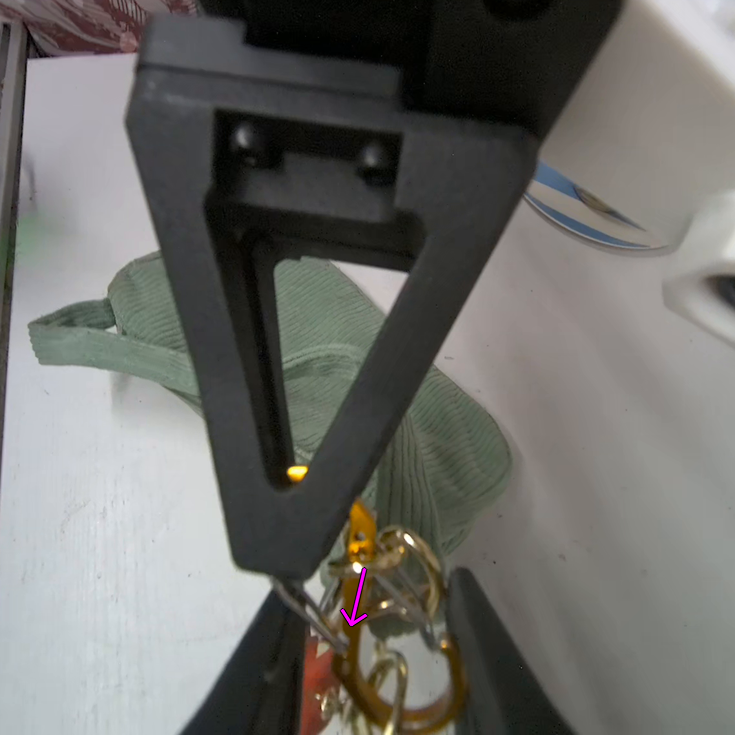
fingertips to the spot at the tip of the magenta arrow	1.5 centimeters.
